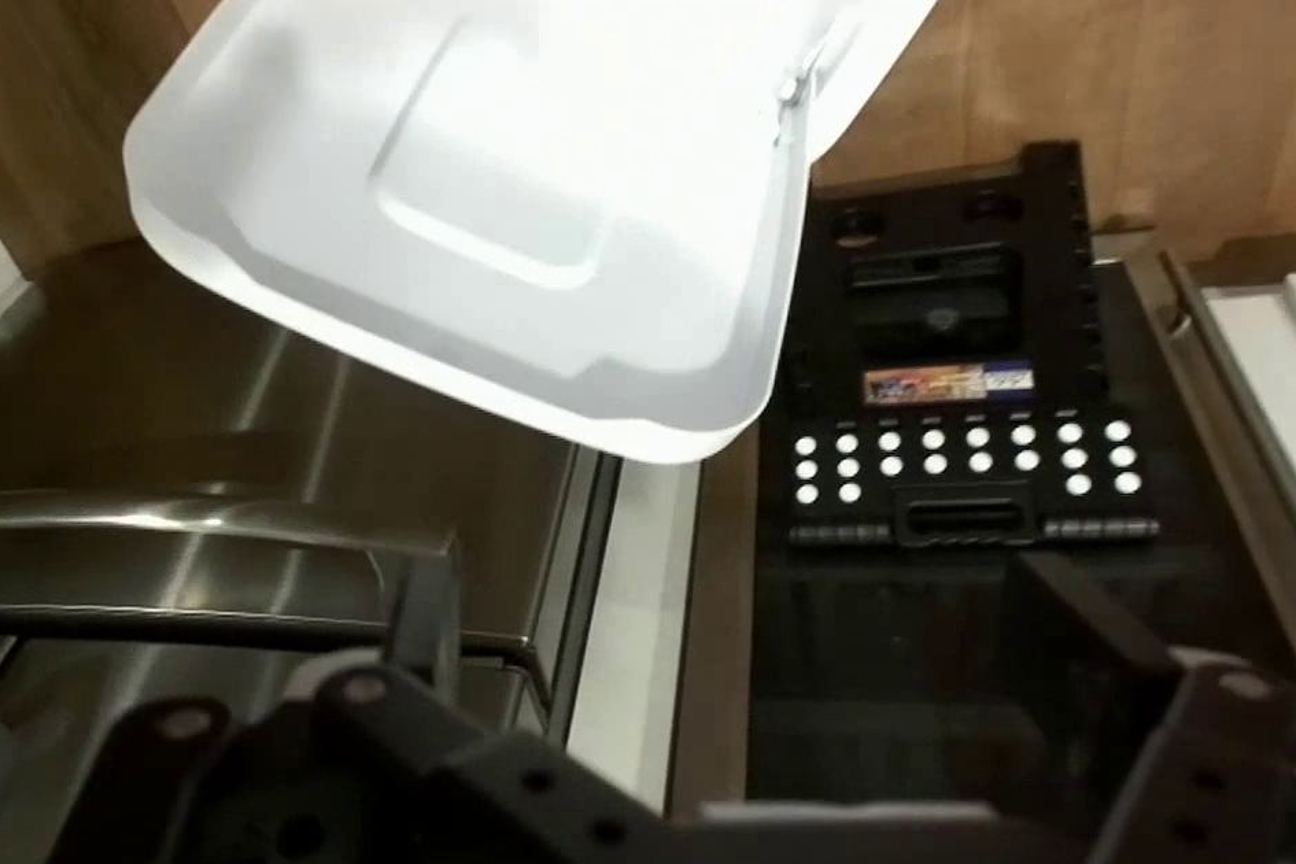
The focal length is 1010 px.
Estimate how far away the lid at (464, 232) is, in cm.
43.4
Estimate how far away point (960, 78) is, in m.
1.050
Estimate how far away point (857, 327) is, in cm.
100.7
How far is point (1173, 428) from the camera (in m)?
0.890
